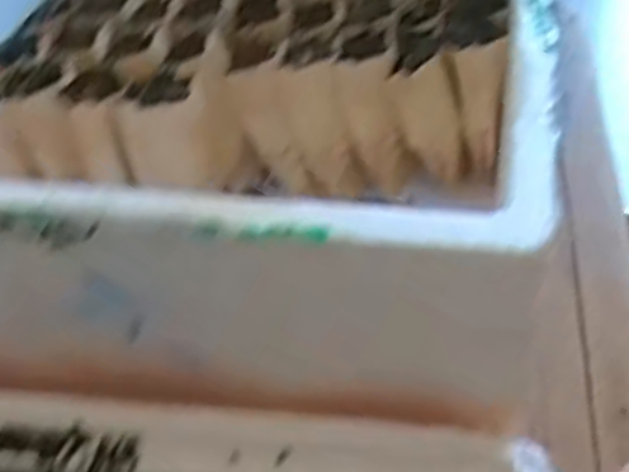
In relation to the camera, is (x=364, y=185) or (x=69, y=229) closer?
(x=69, y=229)

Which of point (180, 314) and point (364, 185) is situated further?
point (364, 185)

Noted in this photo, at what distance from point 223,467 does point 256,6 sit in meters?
0.29

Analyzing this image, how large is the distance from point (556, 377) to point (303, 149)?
0.668ft

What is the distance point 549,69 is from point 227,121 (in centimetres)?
20.3

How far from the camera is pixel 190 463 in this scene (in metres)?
0.41

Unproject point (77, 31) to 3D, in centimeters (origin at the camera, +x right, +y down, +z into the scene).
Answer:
(-15.6, -13.6, 55.2)

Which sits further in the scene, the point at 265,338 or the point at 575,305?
the point at 575,305

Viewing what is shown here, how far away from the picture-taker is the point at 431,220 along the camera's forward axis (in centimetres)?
33.9

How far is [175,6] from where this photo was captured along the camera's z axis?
1.789 feet

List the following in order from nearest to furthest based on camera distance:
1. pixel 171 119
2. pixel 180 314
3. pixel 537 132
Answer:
pixel 537 132, pixel 180 314, pixel 171 119

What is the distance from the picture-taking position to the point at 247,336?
16.97 inches

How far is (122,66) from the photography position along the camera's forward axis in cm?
49.9

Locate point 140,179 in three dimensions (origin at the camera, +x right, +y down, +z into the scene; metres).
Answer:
(-0.103, -0.035, 0.500)

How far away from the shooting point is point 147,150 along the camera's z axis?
48.7 cm

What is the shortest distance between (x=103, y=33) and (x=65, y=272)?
0.20 meters

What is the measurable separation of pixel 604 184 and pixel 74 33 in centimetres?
39.1

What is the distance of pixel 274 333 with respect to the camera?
0.43m

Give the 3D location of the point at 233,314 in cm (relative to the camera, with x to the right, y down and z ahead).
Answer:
(-4.0, 3.8, 42.9)

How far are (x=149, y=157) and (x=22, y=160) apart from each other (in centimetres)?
7.1

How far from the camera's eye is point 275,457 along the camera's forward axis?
1.323 ft

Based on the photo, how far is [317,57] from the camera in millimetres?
501

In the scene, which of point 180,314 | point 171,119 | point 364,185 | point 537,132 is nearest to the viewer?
point 537,132
